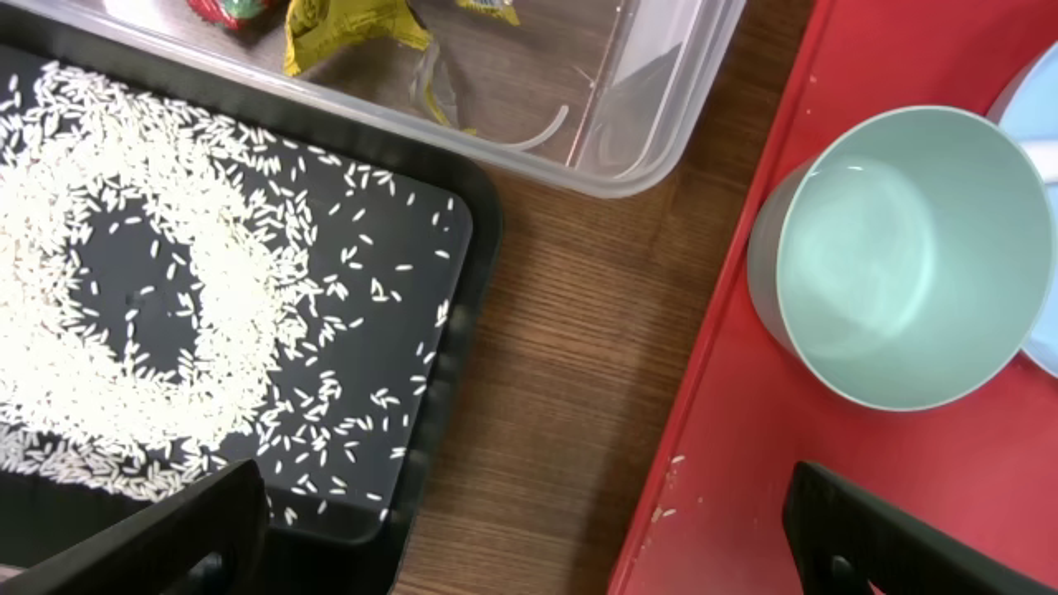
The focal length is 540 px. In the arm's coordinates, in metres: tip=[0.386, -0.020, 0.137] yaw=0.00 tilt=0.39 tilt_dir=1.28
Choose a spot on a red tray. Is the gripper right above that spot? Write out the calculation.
Red tray: pixel (956, 461)
Going straight down, the gripper lands at: (489, 347)
Offset right in the image ≈ 0.240 m
Offset up in the image ≈ -0.063 m
Image right, in the arm's axes = (cos(yaw), sin(yaw)) = (cos(0.00), sin(0.00)) = (1.000, 0.000)
Image up, in the arm's axes = (-sin(yaw), cos(yaw)) = (0.000, 1.000)
Move = offset right × image right + offset up × image up = 0.240 × (1.000, 0.000) + (-0.063) × (0.000, 1.000) = (0.240, -0.063) m
New position = tip + move = (0.386, -0.020) + (0.240, -0.063) = (0.626, -0.083) m
Distance to move = √(0.240² + (-0.063)²) = 0.248 m
Lined up (within 0.02 m)? 0.248 ≥ 0.02, so no
